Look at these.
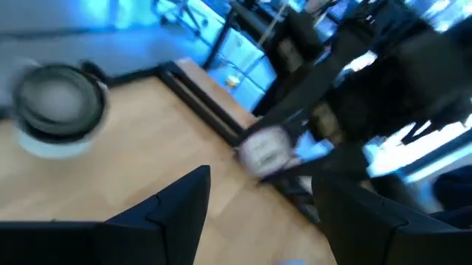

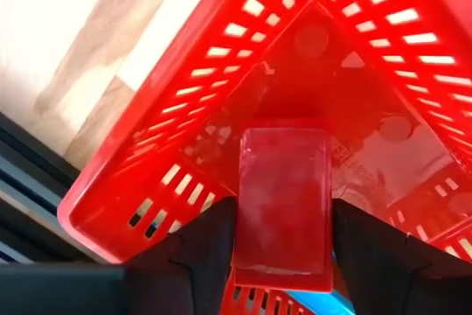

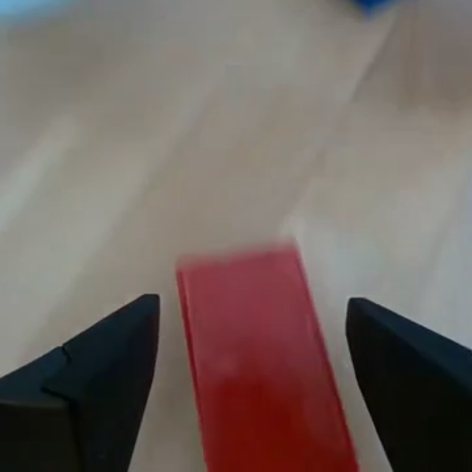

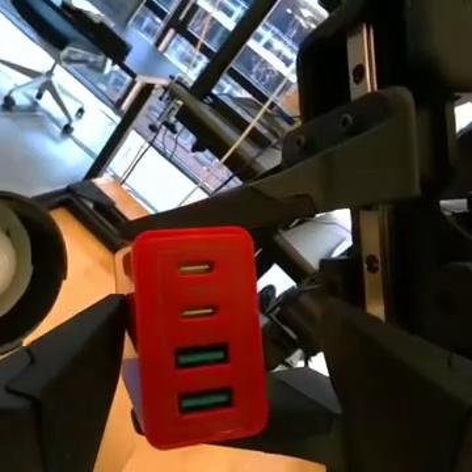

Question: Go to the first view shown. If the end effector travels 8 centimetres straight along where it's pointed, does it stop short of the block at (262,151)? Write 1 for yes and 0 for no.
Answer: 0

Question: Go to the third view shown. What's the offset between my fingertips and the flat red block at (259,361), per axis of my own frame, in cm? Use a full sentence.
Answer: Getting the fingertips onto the flat red block at (259,361) requires moving 0.2 centimetres right, 1.1 centimetres down and 0.4 centimetres back.

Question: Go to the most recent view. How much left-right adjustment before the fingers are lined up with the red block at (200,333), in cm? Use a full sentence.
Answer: The sideways correction needed to align the end effector with the red block at (200,333) is 0.6 centimetres left.

